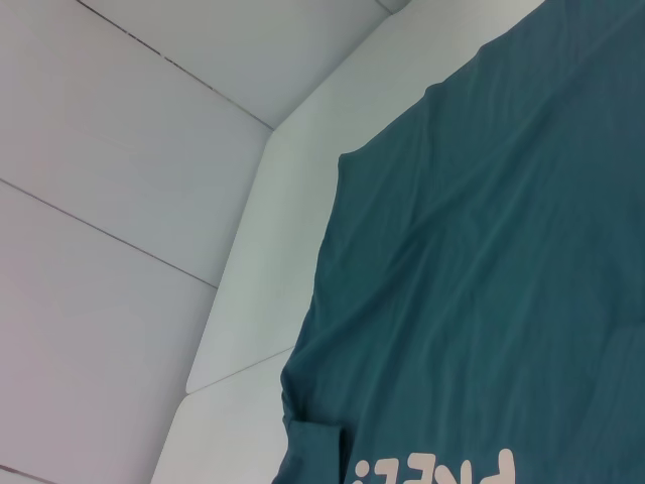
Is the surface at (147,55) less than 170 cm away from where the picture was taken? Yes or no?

yes

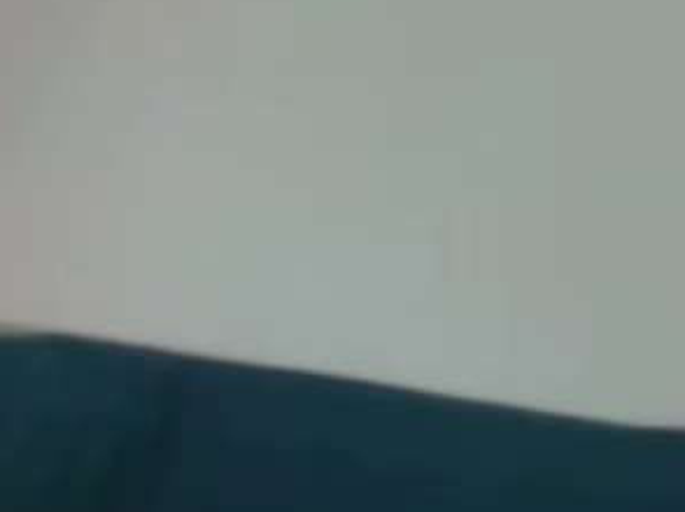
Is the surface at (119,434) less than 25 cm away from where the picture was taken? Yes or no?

no

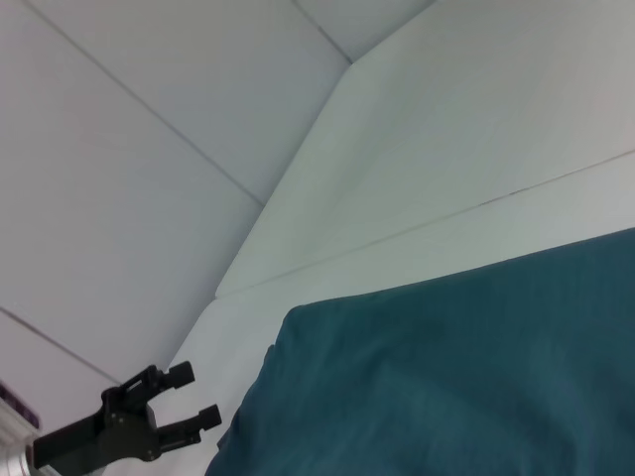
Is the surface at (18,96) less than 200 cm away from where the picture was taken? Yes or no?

yes

